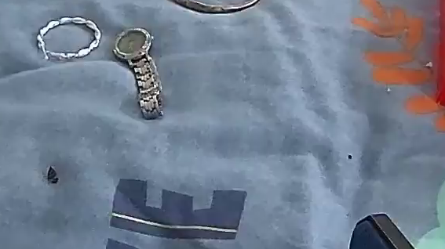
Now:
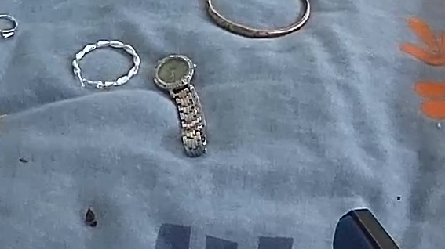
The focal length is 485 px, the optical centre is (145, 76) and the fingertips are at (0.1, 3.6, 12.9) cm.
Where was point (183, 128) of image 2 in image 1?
[140, 94]
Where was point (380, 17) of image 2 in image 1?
out of view
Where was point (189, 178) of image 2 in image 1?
[145, 138]
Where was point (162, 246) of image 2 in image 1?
[119, 200]
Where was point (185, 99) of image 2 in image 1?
[143, 68]
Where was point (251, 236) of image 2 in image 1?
[205, 189]
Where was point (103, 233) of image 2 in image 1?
[64, 190]
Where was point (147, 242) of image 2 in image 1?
[105, 197]
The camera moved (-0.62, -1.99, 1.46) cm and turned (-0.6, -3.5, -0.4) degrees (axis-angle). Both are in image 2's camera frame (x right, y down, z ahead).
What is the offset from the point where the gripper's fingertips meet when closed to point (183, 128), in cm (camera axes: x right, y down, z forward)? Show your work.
Same point in image 1: (140, 94)
Lens distortion: small
Without the rotation = (140, 94) rotated by (0.6, 3.5, 0.4) degrees = (170, 89)
Disparity in y = 89 - 128 = -39 px
Pixels from centre = 89 - 76 = 13 px
Depth = (focal length * move down - pixels from centre * move ahead) / disparity = (485 * (-1.99) - 13 * 1.46) / (-39) = (-965.15 - 18.98) / (-39) = -984.13 / (-39) = 25.2 cm
Right of the camera = (x - centre x) * depth / focal length = (183 - 145) * 25.2 / 485 = 2.0 cm
Down from the camera = (y - centre y) * depth / focal length = (128 - 76) * 25.2 / 485 = 2.7 cm
From the fingertips = (right, down, depth) - fingertips = (2.0, 2.7, 25.2) - (0.1, 3.6, 12.9) = (1.9, -0.9, 12.3) cm
Between the fingers? no
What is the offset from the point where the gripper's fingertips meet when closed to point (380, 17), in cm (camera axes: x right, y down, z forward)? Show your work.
Same point in image 1: out of view, so can't triangulate
Depth ≈ 29.3 cm
Right of the camera ≈ 15.5 cm
Down from the camera ≈ -3.9 cm
From the fingertips = (right, down, depth) - fingertips = (15.5, -3.9, 29.3) - (0.1, 3.6, 12.9) = (15.4, -7.5, 16.4) cm
Between the fingers? no
